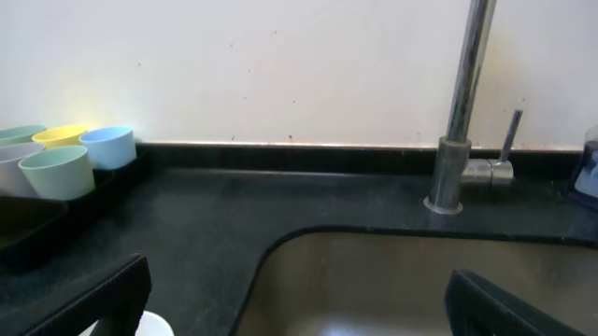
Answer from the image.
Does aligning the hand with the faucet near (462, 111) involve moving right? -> yes
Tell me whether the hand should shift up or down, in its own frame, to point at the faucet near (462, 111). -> down
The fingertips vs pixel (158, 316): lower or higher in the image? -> higher
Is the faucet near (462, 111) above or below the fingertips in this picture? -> above
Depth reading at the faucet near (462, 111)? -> 35.9 centimeters
